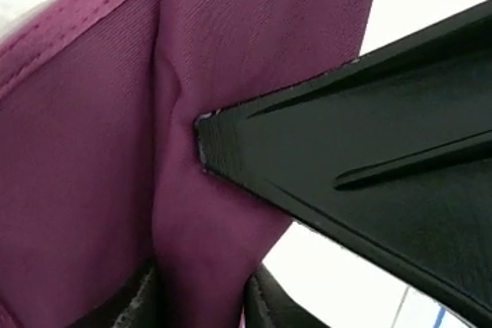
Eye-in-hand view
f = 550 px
Question: At what distance from the camera does the cloth at 29,190 appear?
(1) 10.0 inches
(2) 6.8 inches
(3) 4.7 inches
Answer: 3

Question: How far should the hand move laterally to line up with the cloth at 29,190?
(1) left 1.4 inches
(2) right 1.4 inches
Answer: 1

